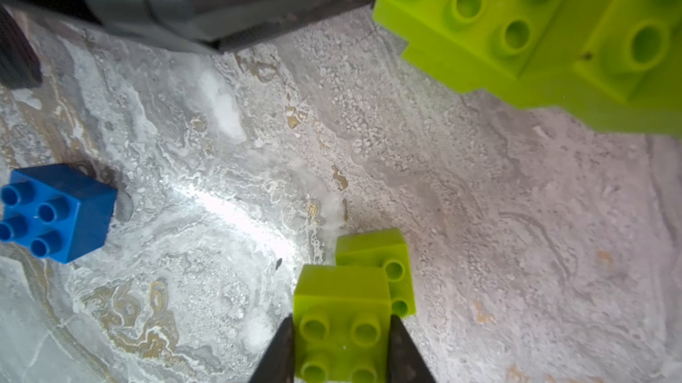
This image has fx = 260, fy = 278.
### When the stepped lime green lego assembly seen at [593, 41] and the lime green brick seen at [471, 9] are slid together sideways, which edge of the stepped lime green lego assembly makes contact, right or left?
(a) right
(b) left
b

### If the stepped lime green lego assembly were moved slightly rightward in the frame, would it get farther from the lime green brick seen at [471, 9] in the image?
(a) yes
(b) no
a

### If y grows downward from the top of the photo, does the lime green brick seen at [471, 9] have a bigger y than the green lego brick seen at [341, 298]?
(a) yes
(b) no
b

